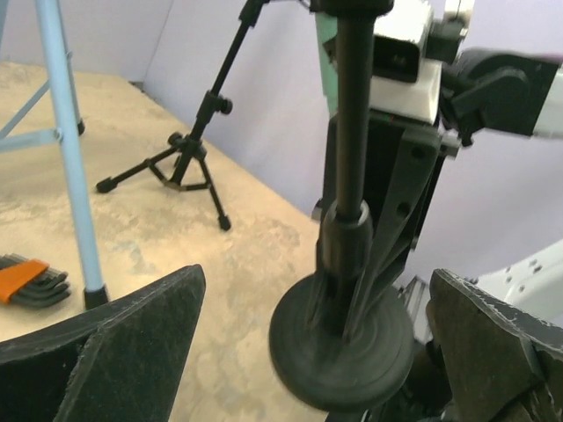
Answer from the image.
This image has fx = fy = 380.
<question>What is the depth of the round-base mic holder at (x=341, y=375) relative to the tripod holder at (x=186, y=144), as seen from the camera: closer or farther?</question>
<answer>closer</answer>
<question>From the round-base mic holder at (x=341, y=375), which vertical direction in the image leads to the tripod holder at (x=186, y=144)? Say up or down.</question>
<answer>up</answer>
<question>Moving the tripod holder at (x=186, y=144) horizontally to reach the round-base mic holder at (x=341, y=375): right or left?</question>
<answer>right</answer>
